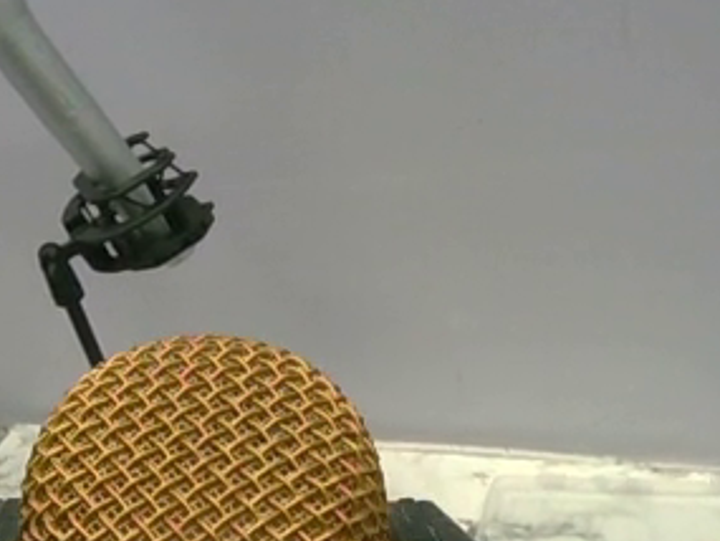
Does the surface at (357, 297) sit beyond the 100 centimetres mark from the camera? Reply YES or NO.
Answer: NO.
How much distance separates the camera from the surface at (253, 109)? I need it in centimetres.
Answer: 70.0
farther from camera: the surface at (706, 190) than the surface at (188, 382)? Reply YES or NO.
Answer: YES.
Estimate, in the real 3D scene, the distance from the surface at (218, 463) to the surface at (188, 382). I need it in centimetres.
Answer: 1.1
